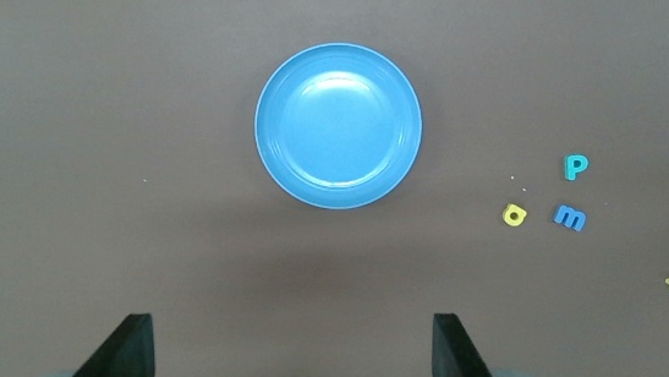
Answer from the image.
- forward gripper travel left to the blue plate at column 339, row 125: 42.1 cm
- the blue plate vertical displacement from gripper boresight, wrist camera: Up by 4.9 cm
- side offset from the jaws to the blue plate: Right by 2.8 cm
